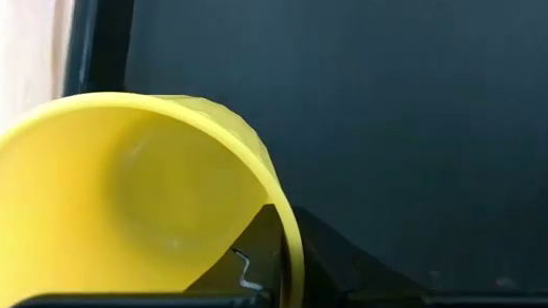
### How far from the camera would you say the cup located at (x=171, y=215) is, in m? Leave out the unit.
0.143

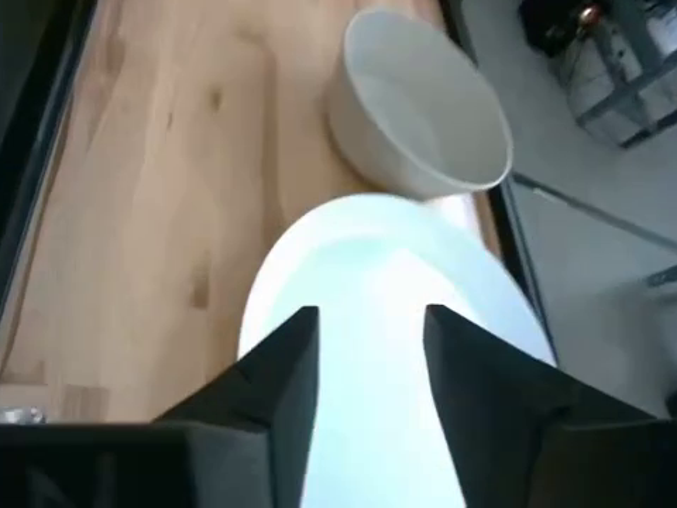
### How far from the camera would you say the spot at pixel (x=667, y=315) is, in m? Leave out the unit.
2.757

